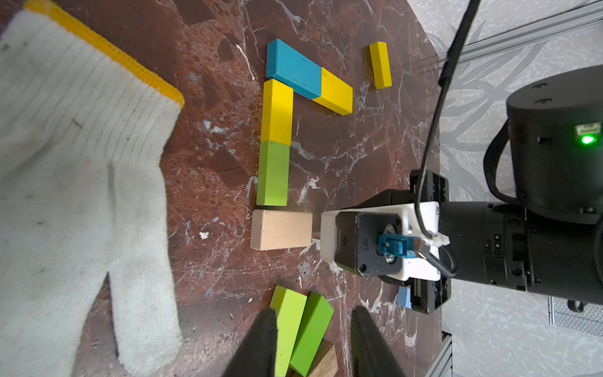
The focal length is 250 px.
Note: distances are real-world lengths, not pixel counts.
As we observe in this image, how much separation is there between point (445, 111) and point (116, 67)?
79.3cm

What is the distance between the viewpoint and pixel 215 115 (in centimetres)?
18.3

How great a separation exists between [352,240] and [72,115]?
14.8 cm

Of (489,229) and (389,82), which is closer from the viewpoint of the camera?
(489,229)

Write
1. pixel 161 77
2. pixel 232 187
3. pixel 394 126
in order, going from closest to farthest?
pixel 161 77
pixel 232 187
pixel 394 126

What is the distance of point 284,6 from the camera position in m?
0.23

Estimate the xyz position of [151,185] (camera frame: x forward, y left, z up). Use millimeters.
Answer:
(148, 86, 2)

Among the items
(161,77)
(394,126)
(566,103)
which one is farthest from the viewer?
(394,126)

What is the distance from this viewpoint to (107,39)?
13.8 cm

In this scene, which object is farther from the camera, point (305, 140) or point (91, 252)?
point (305, 140)

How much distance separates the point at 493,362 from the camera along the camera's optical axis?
0.61m

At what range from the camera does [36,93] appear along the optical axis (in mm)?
114

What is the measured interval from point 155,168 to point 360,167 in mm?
248

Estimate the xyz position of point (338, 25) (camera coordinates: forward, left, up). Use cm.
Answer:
(30.1, -4.7, 19.1)

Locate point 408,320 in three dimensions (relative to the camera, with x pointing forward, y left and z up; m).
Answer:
(0.451, -0.197, -0.225)

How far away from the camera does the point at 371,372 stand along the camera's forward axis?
0.06 metres

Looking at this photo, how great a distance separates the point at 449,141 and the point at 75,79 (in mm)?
791

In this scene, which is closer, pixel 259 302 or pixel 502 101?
pixel 259 302

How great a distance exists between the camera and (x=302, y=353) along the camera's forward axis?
0.23m

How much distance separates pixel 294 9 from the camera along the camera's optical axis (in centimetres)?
24.5

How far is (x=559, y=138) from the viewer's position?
10.9 centimetres

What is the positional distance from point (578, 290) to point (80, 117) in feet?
0.91

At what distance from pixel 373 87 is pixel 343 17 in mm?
101
